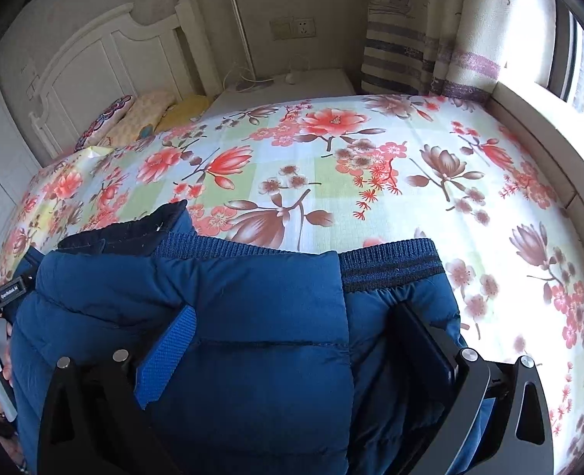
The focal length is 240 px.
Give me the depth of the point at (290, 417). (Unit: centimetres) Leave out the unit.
7.4
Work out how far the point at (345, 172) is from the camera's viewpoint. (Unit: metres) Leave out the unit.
0.199
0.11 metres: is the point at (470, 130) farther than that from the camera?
Yes.
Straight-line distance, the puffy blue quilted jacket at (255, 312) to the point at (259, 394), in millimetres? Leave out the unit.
37
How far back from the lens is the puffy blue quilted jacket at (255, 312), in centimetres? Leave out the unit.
10.3
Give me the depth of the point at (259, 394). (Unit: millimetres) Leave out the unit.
81
